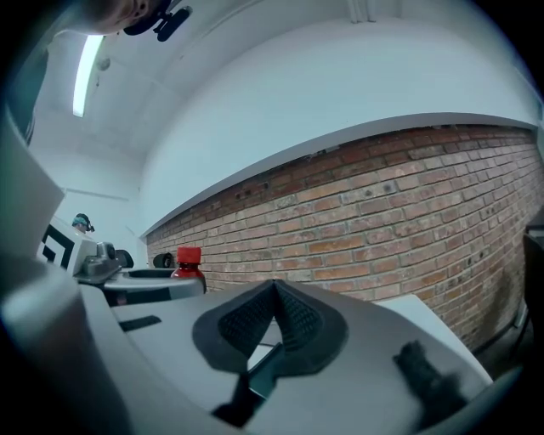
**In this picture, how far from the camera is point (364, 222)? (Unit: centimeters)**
45.3 cm

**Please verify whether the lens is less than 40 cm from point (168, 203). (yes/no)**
no

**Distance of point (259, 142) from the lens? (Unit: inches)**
21.2 in

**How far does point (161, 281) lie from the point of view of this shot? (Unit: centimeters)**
9.3 cm

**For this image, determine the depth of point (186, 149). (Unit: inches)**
34.8 in

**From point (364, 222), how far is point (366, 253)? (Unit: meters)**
0.126 m

